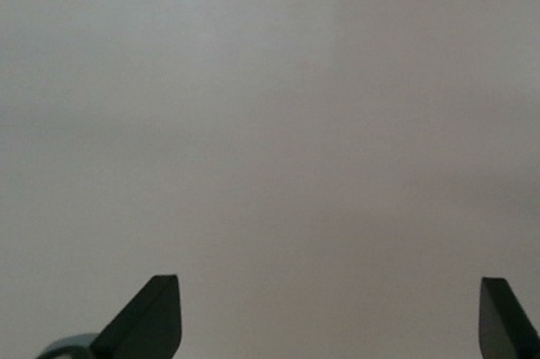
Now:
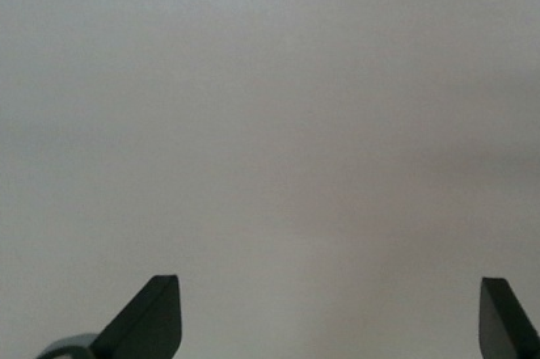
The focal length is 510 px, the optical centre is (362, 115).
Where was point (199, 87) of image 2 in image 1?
[93, 186]
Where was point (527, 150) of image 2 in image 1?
[437, 285]
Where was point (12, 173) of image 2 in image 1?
out of view
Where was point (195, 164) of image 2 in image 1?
[83, 267]
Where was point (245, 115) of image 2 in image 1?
[139, 221]
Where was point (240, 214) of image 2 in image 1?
hidden
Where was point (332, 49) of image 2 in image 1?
[234, 160]
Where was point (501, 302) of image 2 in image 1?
on the gripper
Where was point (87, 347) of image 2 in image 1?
on the gripper
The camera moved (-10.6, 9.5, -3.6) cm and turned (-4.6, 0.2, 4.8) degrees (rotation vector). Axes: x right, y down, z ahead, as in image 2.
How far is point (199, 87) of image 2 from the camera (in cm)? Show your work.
Same point in image 1: (93, 186)
Lens distortion: small
Corrected for the turn = (93, 186) rotated by (4.6, -0.2, -4.8) degrees = (98, 167)
Disparity in x = 98 - 199 = -101 px
Pixels from centre = 98 - 362 = -264 px
Depth = (focal length * move right - pixels from centre * move ahead) / disparity = (510 * (-10.6) - (-264) * (-3.6)) / (-101) = (-5406 - 950.4) / (-101) = -6356.4 / (-101) = 62.9 cm
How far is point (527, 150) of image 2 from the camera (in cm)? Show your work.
Same point in image 1: (437, 285)
Lens distortion: small
Corrected for the turn = (437, 285) rotated by (4.6, -0.2, -4.8) degrees = (445, 234)
Disparity in y = 234 - 150 = 84 px
Pixels from centre = 234 - 115 = 119 px
Depth = (focal length * move down - pixels from centre * move ahead) / disparity = (510 * 9.5 - 119 * (-3.6)) / 84 = (4845 - (-428.4)) / 84 = 5273.4 / 84 = 62.8 cm
